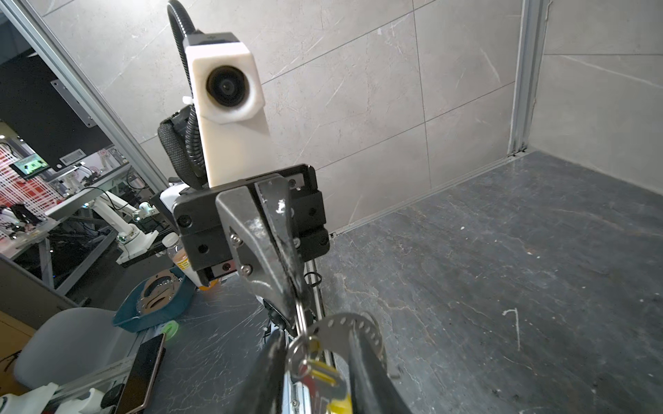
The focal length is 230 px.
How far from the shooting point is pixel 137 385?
0.534 m

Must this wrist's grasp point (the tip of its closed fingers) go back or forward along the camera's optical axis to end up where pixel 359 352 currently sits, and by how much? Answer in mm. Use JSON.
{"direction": "back", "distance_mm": 17}

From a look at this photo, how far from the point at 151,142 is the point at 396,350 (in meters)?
0.706

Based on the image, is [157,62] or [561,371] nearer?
[561,371]

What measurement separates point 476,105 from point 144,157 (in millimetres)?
914

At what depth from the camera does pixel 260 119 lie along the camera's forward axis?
0.488 ft

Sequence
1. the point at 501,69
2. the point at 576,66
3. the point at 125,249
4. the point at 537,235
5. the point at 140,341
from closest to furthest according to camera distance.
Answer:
1. the point at 537,235
2. the point at 576,66
3. the point at 501,69
4. the point at 140,341
5. the point at 125,249

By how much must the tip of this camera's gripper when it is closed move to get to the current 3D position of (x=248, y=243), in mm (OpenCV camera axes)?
(-35, -33, 27)

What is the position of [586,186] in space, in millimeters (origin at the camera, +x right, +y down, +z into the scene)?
(611, -45, 526)

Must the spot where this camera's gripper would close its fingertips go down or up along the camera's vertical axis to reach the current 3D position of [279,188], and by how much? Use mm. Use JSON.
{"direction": "up", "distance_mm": 61}

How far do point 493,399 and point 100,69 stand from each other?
91.2 centimetres

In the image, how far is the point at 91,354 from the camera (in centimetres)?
77.8

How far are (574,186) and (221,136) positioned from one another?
2.509 feet

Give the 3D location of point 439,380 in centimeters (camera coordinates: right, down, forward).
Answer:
(19.6, 25.7, 36.8)

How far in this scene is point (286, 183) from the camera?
0.148 m

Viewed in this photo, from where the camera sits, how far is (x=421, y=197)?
69.8 centimetres

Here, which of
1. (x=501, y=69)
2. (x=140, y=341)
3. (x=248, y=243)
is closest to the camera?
(x=248, y=243)

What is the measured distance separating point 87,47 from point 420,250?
32.90 inches

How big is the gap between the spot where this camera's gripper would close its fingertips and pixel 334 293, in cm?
49.2

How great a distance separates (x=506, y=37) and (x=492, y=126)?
21.6cm

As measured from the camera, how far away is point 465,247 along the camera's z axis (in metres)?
0.523

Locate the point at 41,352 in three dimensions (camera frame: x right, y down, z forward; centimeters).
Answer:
(-87.2, 43.1, 73.5)

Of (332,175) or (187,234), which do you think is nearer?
(187,234)

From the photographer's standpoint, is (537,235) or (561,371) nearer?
(561,371)

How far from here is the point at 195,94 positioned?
4.51 inches

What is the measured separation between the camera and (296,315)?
0.098 meters

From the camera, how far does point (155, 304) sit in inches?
28.60
